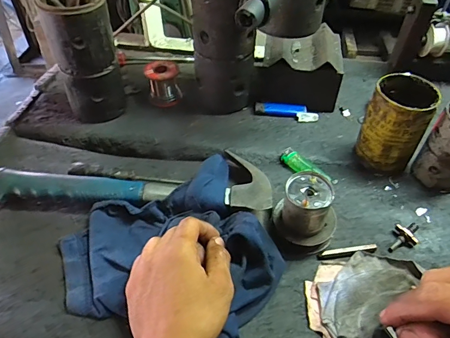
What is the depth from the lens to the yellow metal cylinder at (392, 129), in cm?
49.1
